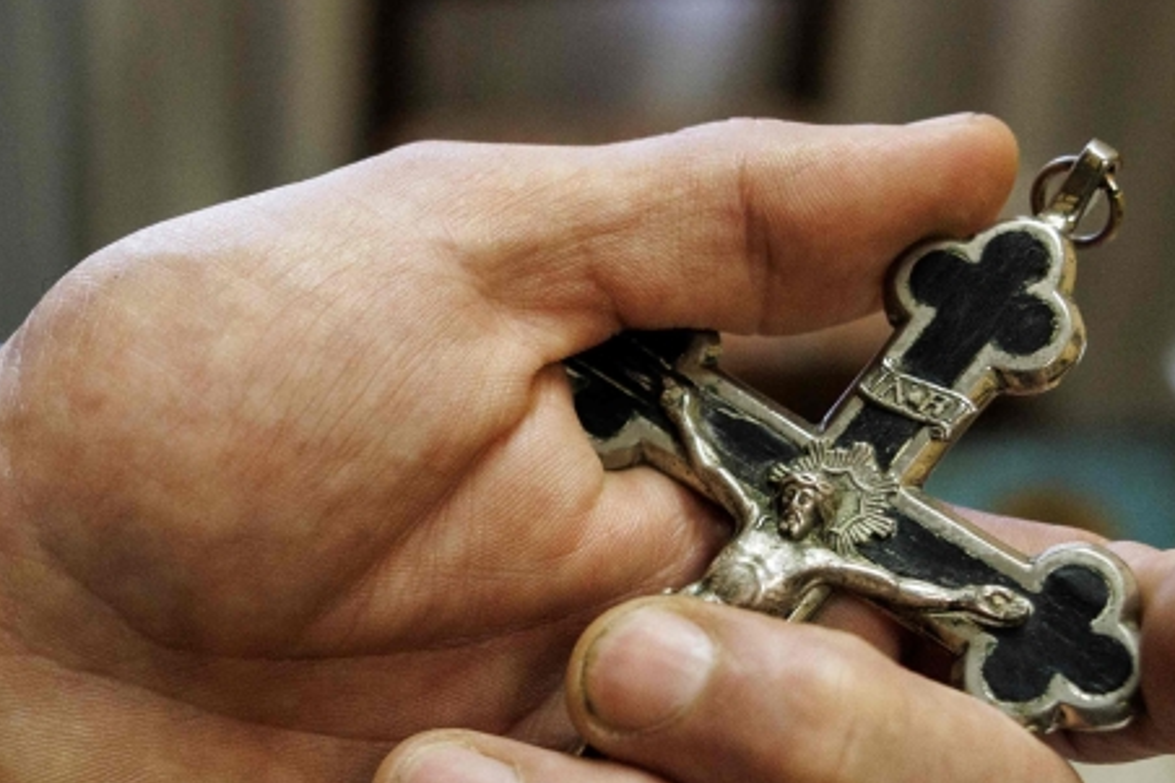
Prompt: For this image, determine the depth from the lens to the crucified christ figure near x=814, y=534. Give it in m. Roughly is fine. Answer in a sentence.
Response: Measured from the camera, the crucified christ figure near x=814, y=534 is 0.27 m away.

